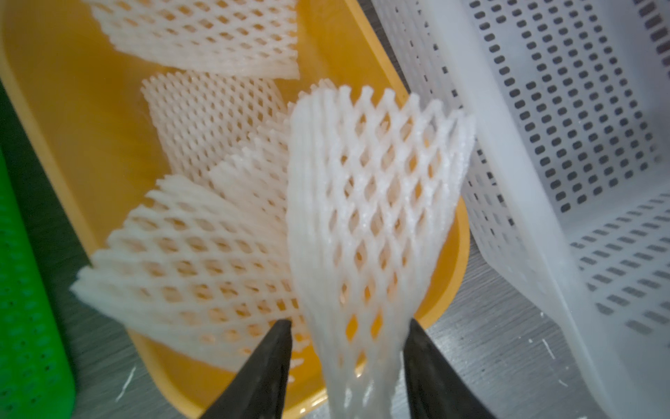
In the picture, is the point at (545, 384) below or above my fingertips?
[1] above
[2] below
2
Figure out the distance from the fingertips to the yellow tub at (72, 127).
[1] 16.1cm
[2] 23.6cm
1
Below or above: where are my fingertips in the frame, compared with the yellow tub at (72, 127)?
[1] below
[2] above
1
